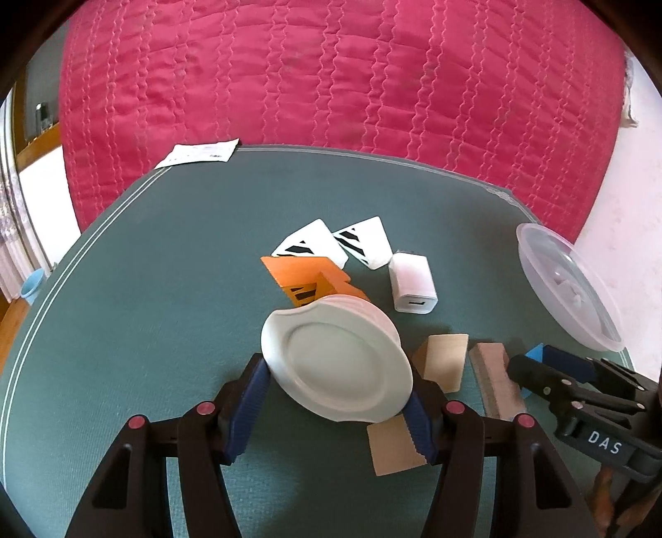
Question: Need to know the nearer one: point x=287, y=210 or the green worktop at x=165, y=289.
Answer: green worktop at x=165, y=289

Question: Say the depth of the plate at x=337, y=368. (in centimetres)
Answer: 9.5

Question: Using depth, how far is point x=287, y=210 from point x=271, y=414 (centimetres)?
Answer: 19.7

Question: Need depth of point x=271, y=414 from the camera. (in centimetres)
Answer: 11.2

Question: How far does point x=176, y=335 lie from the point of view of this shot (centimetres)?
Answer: 13.3

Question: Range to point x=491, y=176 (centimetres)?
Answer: 50.1

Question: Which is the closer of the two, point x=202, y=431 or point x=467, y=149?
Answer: point x=202, y=431

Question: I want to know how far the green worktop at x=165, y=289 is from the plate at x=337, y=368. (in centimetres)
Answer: 14.0

